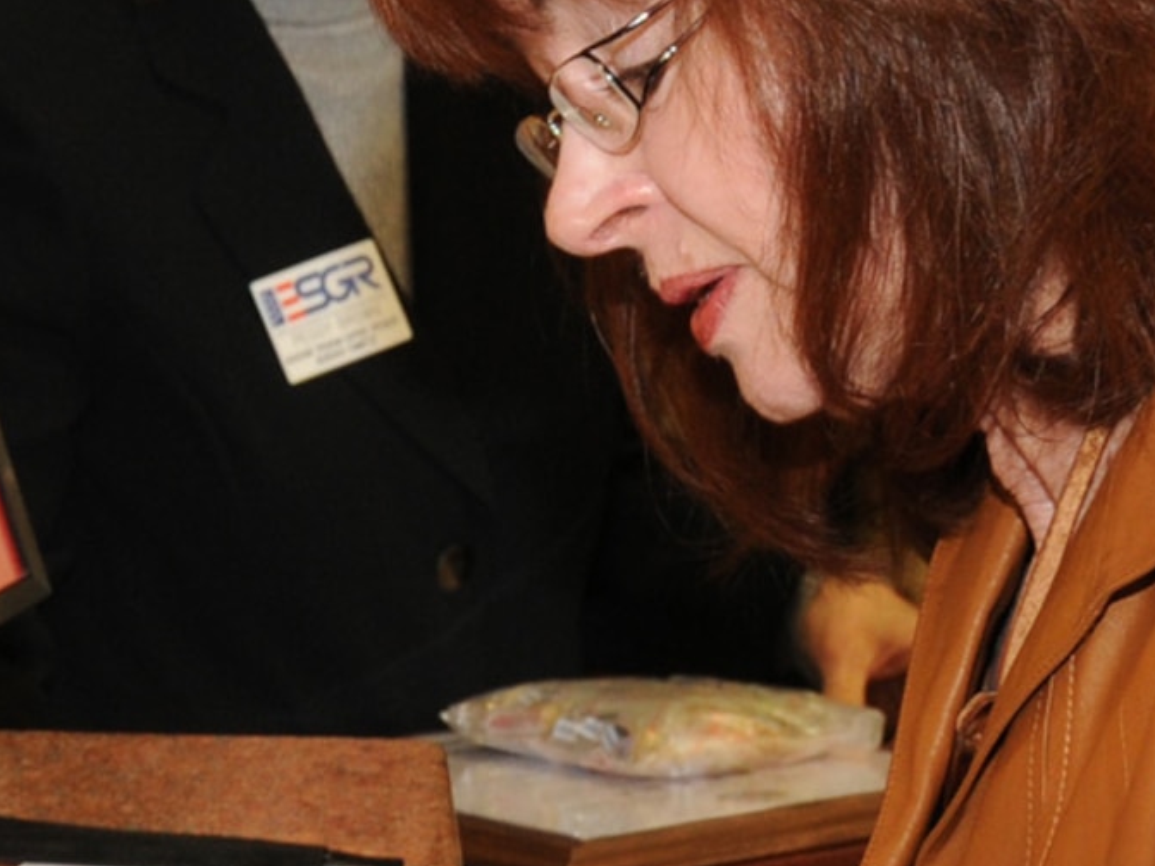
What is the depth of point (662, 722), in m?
1.462
